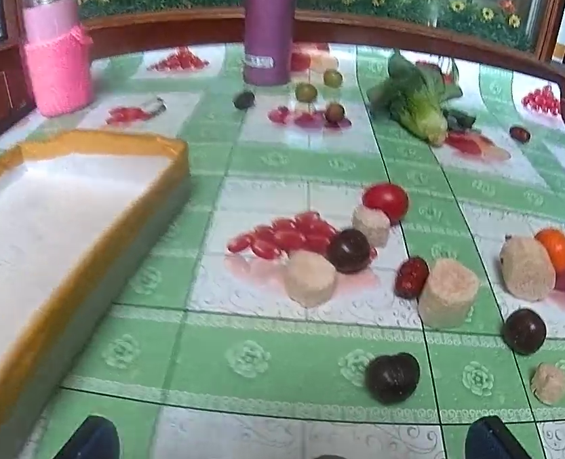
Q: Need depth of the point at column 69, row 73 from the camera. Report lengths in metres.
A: Close to 0.430 m.
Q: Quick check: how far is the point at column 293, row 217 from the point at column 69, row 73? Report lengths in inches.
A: 13.7 in or so.
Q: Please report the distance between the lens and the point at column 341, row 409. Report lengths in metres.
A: Around 0.182 m.
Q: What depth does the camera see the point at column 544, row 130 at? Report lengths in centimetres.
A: Around 52.3 cm.
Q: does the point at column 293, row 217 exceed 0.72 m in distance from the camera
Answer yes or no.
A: No.
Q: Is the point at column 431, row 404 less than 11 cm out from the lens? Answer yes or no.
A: No.
